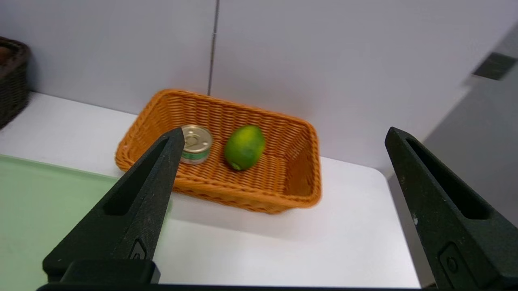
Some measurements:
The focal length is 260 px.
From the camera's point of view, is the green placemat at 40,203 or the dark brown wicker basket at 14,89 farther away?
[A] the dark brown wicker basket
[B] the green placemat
A
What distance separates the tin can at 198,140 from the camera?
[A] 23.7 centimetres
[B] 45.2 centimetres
B
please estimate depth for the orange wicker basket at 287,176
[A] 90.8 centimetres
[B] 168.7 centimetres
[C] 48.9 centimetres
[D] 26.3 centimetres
C
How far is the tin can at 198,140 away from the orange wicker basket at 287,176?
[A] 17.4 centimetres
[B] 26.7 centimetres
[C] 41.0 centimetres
A
